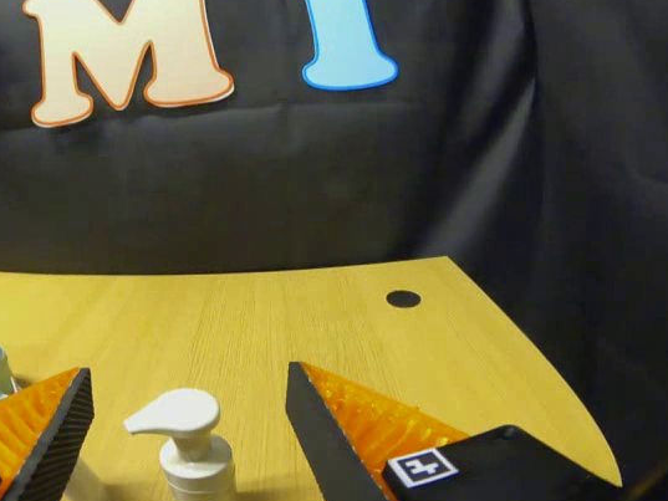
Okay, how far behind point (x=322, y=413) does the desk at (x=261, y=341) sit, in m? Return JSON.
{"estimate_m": 0.432}
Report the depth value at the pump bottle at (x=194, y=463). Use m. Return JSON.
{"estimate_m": 0.216}
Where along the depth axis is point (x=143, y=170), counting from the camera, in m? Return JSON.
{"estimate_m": 0.641}
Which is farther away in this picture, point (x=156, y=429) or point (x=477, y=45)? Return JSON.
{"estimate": "point (x=477, y=45)"}
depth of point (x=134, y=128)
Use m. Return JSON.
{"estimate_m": 0.608}
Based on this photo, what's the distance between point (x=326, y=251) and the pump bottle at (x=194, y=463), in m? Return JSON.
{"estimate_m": 0.592}
